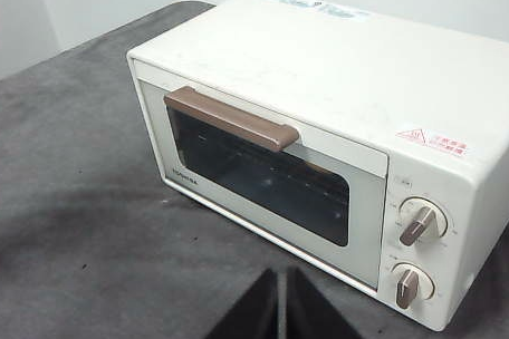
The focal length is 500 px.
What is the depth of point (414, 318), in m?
0.45
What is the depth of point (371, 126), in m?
0.38
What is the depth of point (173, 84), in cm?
49.0
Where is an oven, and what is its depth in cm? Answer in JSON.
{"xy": [361, 131], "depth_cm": 37.9}
